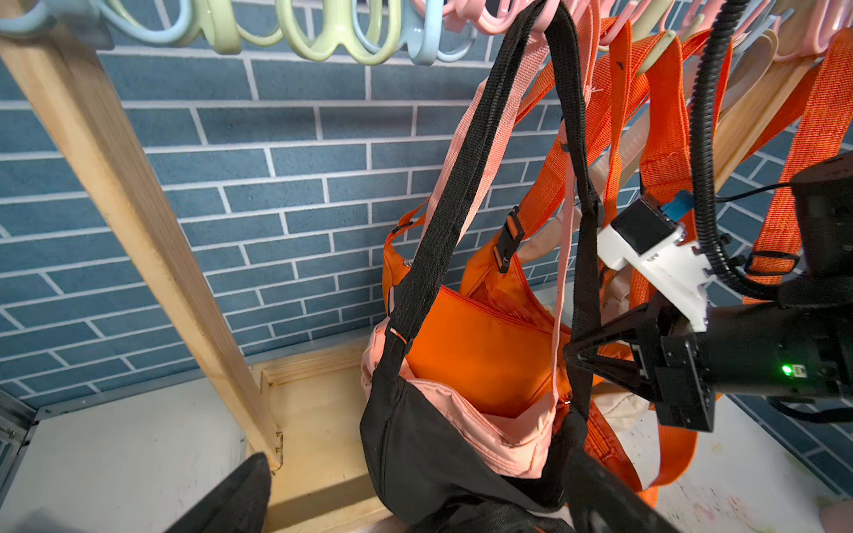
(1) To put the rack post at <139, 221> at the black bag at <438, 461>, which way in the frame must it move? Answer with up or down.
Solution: down
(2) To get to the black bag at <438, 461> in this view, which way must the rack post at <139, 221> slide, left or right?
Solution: right
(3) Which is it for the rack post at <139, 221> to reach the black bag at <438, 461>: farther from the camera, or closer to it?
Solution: farther
